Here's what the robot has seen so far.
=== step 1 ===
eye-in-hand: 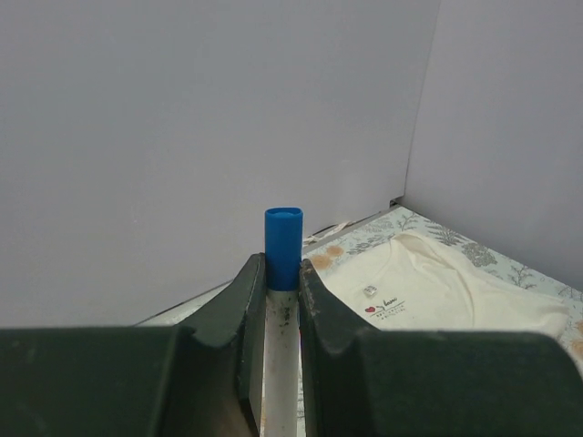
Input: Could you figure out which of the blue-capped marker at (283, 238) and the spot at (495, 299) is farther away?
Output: the spot at (495, 299)
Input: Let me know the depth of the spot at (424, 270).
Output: approximately 20.4 in
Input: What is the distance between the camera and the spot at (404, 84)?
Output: approximately 24.3 in
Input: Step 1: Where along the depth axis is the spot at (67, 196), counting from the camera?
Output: approximately 14.3 in
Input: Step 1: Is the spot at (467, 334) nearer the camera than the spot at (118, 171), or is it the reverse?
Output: the spot at (467, 334)
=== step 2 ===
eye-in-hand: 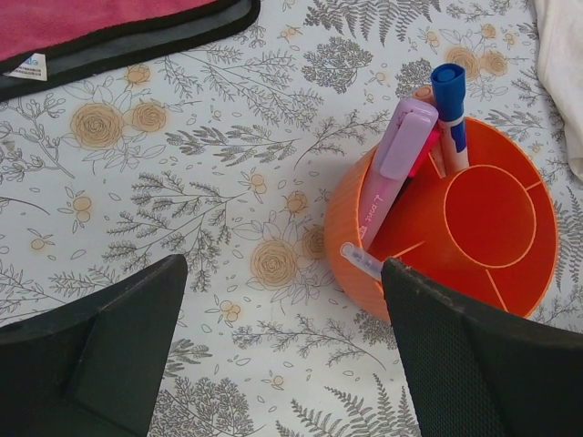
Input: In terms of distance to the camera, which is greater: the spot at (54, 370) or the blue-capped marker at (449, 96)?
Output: the blue-capped marker at (449, 96)
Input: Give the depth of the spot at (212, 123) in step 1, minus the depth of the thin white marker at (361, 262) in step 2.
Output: 9.5 in
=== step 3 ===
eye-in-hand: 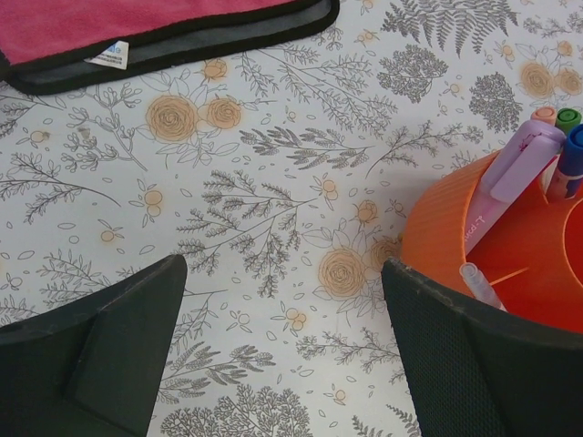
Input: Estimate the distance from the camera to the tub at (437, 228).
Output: approximately 8.9 in
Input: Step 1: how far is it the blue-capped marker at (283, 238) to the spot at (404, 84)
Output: approximately 22.8 in
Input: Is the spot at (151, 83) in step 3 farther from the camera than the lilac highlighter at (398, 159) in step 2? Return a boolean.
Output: true
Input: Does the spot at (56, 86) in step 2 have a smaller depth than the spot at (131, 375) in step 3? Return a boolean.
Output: false
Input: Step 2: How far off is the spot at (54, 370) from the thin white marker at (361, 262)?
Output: approximately 5.8 in
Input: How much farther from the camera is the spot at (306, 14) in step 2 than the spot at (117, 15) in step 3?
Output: 2.7 in
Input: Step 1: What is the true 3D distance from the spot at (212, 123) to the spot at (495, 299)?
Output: approximately 16.5 in
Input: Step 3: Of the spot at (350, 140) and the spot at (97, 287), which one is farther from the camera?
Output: the spot at (350, 140)
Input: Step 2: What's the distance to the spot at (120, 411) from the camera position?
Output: approximately 3.7 in
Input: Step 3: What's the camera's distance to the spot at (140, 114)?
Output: approximately 10.9 in
